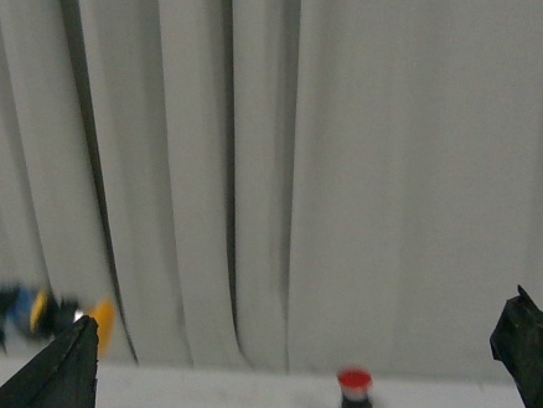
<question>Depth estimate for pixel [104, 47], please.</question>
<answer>56.3 cm</answer>
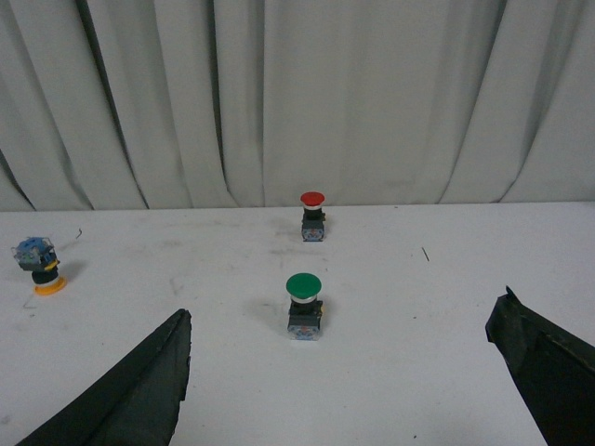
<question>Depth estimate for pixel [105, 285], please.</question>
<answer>53.0 cm</answer>
